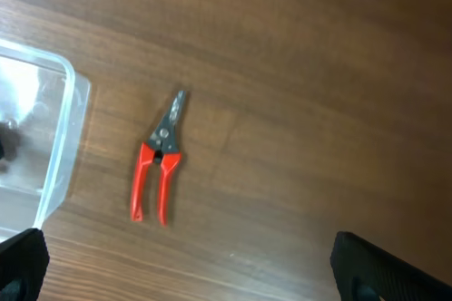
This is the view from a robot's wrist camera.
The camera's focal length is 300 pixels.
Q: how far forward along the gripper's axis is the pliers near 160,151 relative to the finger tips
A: about 25.0 cm
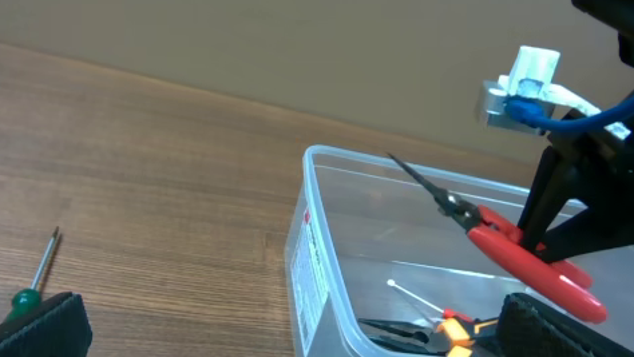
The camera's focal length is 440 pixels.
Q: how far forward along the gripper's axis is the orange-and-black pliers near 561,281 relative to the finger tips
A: about 12.3 cm
